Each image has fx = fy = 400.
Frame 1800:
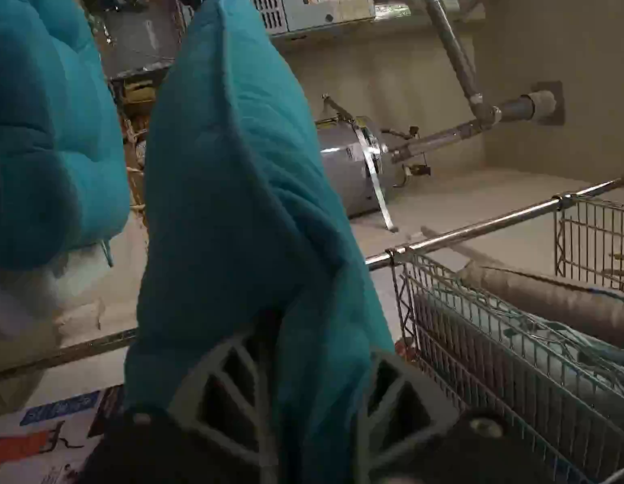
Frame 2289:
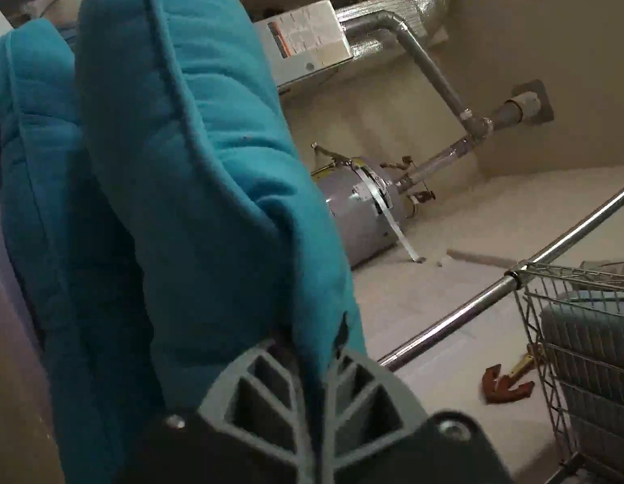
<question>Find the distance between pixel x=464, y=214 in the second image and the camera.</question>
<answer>102.0 inches</answer>
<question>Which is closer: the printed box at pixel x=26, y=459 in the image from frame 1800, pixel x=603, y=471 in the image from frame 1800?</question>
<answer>pixel x=603, y=471 in the image from frame 1800</answer>
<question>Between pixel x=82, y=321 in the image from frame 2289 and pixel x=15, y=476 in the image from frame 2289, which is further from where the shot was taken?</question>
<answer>pixel x=15, y=476 in the image from frame 2289</answer>
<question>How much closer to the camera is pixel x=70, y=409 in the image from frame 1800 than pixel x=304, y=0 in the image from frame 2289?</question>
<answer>80.9 inches</answer>
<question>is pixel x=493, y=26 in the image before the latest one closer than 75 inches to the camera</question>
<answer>no</answer>
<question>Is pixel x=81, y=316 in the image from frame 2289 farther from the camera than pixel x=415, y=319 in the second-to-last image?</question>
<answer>no</answer>
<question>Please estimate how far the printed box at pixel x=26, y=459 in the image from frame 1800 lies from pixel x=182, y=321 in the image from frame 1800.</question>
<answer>19.0 inches</answer>
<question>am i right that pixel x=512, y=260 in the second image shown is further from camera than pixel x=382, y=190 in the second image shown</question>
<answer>no</answer>
